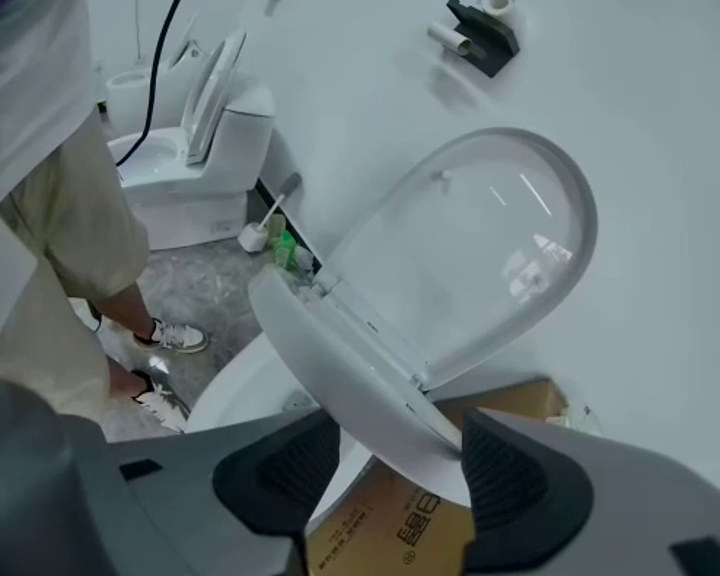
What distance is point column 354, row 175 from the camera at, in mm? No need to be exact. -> 738 millimetres from the camera.
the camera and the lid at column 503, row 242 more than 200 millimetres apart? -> Yes.
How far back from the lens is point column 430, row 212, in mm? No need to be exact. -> It's 384 millimetres away.
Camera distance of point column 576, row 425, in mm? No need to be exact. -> Looks like 351 millimetres.
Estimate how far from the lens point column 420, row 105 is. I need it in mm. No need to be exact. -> It's about 486 millimetres away.
